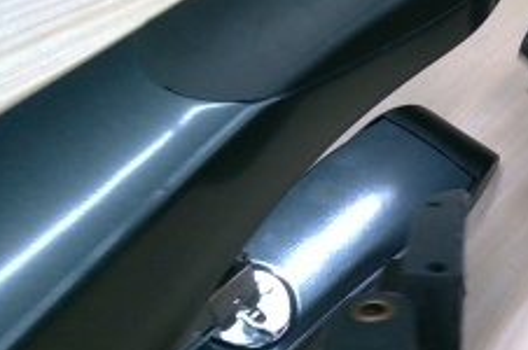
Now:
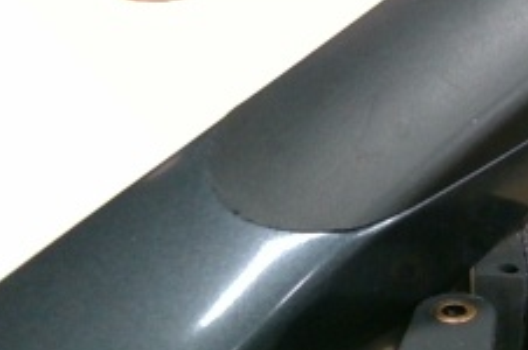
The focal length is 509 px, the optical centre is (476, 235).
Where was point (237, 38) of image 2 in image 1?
out of view
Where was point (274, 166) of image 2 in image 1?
moved
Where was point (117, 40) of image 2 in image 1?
out of view
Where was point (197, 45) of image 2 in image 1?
out of view
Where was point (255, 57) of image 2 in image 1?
out of view
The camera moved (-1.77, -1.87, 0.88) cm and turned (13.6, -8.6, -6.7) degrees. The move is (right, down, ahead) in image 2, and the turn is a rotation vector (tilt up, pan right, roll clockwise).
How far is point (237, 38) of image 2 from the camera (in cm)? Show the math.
Match in image 1: out of view, so can't triangulate
Depth by eye ~ 32.3 cm
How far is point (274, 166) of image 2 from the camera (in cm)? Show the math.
Match in image 1: it moved, so can't triangulate
Depth by eye ~ 7.8 cm
